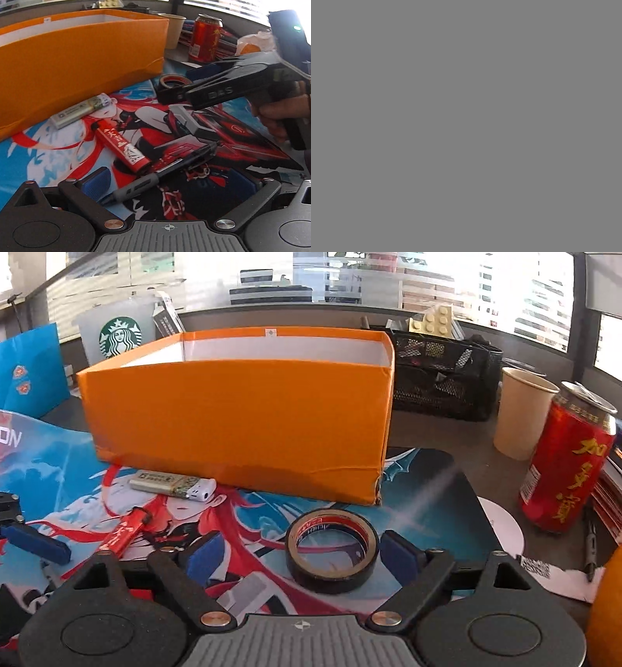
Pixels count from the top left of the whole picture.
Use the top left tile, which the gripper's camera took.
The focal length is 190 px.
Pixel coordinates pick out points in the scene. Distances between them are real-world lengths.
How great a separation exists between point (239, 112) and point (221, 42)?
0.29m

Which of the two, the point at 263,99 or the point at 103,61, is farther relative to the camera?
the point at 103,61

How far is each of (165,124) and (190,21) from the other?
48.8cm

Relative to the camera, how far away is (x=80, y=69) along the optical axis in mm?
208

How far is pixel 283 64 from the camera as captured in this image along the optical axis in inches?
5.83

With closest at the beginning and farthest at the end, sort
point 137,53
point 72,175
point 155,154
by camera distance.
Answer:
point 72,175 < point 155,154 < point 137,53

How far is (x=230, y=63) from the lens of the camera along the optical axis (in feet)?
0.76

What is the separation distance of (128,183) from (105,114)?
0.11 m

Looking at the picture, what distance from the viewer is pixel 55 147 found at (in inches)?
7.02

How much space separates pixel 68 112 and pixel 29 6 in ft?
1.18

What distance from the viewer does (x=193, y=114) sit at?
0.25m

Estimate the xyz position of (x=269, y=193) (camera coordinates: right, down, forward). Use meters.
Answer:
(0.052, 0.032, 0.072)

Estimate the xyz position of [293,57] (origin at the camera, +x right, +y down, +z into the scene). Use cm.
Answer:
(13.4, -6.7, 14.1)

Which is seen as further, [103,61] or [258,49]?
[258,49]

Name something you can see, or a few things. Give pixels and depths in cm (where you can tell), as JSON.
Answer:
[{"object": "printed desk mat", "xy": [4, 163]}, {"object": "grey-grip pen", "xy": [160, 176], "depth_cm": 16.0}, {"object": "red lighter", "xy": [121, 148], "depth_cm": 17.7}, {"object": "pale lighter", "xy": [81, 111], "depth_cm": 21.7}]

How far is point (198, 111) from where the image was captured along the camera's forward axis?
10.19 inches

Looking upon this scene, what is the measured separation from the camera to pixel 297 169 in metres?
0.18

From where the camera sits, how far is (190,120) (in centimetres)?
24.2
